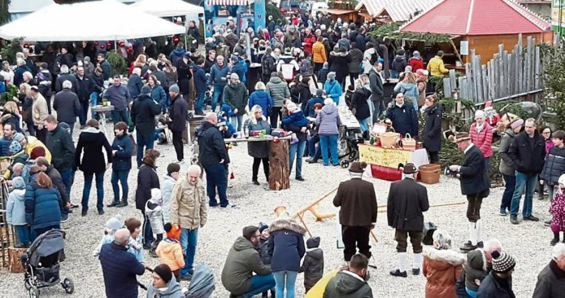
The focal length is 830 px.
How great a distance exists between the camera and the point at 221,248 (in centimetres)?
1115

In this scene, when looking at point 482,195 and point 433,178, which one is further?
point 433,178

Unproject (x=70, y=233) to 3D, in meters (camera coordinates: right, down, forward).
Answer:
(-3.06, 1.21, 11.93)

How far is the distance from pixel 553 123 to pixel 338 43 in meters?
9.72

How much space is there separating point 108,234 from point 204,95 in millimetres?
11430

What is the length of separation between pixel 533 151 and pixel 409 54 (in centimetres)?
1409

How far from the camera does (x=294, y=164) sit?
15348mm

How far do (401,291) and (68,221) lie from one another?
552 centimetres

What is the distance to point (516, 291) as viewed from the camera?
9.44m

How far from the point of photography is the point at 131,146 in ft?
41.3

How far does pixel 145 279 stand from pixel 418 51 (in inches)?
600

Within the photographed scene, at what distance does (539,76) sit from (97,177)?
33.1ft

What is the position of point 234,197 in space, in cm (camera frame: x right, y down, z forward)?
(-79, 80, 1370)

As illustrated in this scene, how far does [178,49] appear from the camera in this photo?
22.2 metres

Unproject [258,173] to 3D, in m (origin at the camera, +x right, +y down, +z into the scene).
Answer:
(-0.44, 0.44, 15.31)

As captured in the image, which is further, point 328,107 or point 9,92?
point 9,92

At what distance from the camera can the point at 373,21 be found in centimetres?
3290

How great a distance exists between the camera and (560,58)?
49.3ft

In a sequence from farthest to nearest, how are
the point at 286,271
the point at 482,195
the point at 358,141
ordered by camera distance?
the point at 358,141 > the point at 482,195 > the point at 286,271

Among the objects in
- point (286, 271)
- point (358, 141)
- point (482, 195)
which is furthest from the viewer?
point (358, 141)

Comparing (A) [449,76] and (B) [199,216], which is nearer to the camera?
(B) [199,216]

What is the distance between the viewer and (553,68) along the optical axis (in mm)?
15026

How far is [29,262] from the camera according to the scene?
30.9ft
